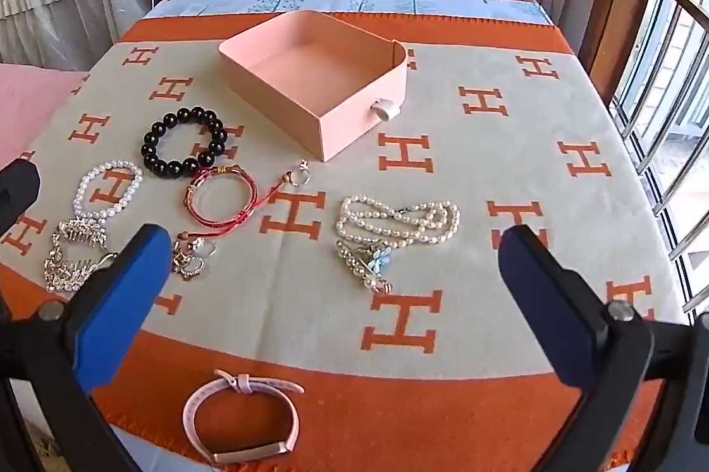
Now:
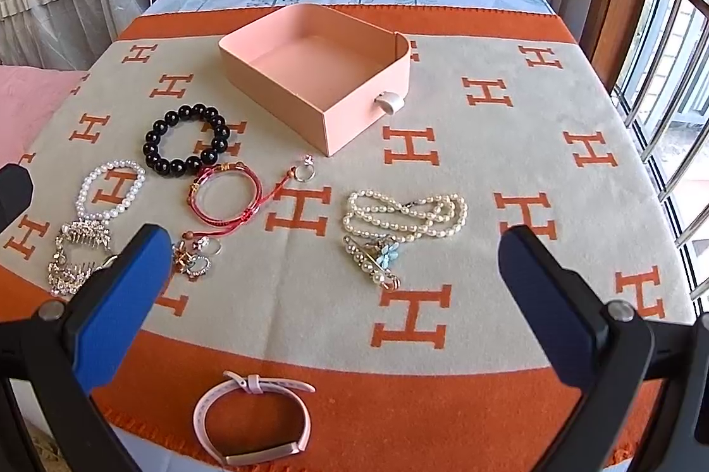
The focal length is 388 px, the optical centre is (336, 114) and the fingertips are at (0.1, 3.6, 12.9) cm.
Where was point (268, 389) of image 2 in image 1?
[258, 389]
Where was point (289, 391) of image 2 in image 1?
[278, 391]
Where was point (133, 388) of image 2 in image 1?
[128, 386]
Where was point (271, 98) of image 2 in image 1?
[269, 103]
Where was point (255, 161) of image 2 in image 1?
[251, 164]
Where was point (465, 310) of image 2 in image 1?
[455, 316]
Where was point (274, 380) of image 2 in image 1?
[264, 380]
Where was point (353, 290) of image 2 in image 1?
[344, 293]
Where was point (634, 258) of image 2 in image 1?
[624, 269]
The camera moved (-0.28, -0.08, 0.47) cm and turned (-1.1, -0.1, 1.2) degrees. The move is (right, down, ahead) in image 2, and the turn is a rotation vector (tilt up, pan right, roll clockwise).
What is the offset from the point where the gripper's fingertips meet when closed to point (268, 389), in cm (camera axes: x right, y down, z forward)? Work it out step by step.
In image 1: (258, 389)
Lens distortion: too large to triangulate
Depth by eye: about 18.2 cm
Right of the camera: about -3.9 cm
Down from the camera: about 16.1 cm
From the fingertips = (right, down, depth) - fingertips = (-3.9, 16.1, 18.2) - (0.1, 3.6, 12.9) = (-4.0, 12.5, 5.3) cm
Between the fingers? no
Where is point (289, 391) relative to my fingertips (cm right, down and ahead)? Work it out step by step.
In image 1: (278, 391)
Lens distortion: too large to triangulate
Depth by eye: about 17.7 cm
Right of the camera: about -2.7 cm
Down from the camera: about 15.7 cm
From the fingertips = (right, down, depth) - fingertips = (-2.7, 15.7, 17.7) - (0.1, 3.6, 12.9) = (-2.8, 12.1, 4.8) cm
Between the fingers? no
